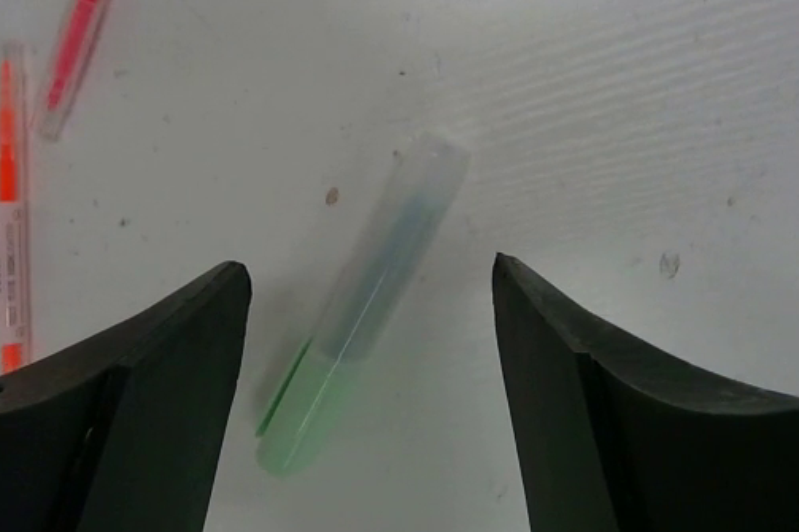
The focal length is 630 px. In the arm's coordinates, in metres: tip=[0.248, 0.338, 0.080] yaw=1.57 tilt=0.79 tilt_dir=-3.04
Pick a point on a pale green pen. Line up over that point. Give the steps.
Pale green pen: at (305, 408)
Going straight down, the gripper lands at: (394, 235)
Offset right in the image ≈ -0.030 m
Offset up in the image ≈ -0.059 m
Image right, in the arm's axes = (cos(yaw), sin(yaw)) = (cos(1.57), sin(1.57)) = (0.001, 1.000)
Image up, in the arm's axes = (-sin(yaw), cos(yaw)) = (-1.000, 0.001)
Move = offset right × image right + offset up × image up = -0.030 × (0.001, 1.000) + (-0.059) × (-1.000, 0.001) = (0.059, -0.030) m
Goal = tip + move = (0.248, 0.338) + (0.059, -0.030) = (0.307, 0.308) m
Distance to move = √(0.059² + (-0.030)²) = 0.066 m
Lined up before the move (within 0.02 m)? 0.066 ≥ 0.02, so no
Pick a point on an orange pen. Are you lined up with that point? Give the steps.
Orange pen: at (13, 339)
Going straight down, the gripper lands at: (394, 235)
Offset right in the image ≈ -0.134 m
Offset up in the image ≈ -0.037 m
Image right, in the arm's axes = (cos(yaw), sin(yaw)) = (cos(1.57), sin(1.57)) = (0.001, 1.000)
Image up, in the arm's axes = (-sin(yaw), cos(yaw)) = (-1.000, 0.001)
Move = offset right × image right + offset up × image up = -0.134 × (0.001, 1.000) + (-0.037) × (-1.000, 0.001) = (0.037, -0.134) m
Goal = tip + move = (0.248, 0.338) + (0.037, -0.134) = (0.285, 0.204) m
Distance to move = √(0.037² + (-0.134)²) = 0.139 m
Lined up (within 0.02 m)? 0.139 ≥ 0.02, so no
